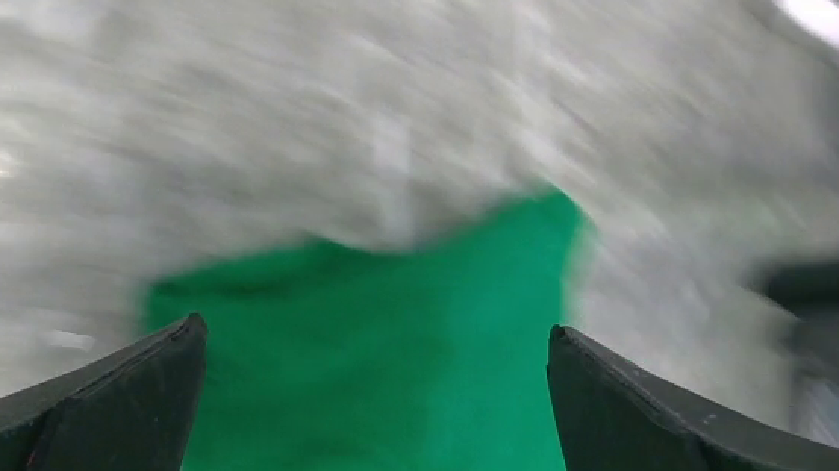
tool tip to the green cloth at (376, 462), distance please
16.8 cm, roughly.
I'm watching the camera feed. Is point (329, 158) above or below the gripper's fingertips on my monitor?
Point (329, 158) appears above the gripper's fingertips in the camera image.
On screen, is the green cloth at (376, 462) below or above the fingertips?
The green cloth at (376, 462) appears below the fingertips in the image.
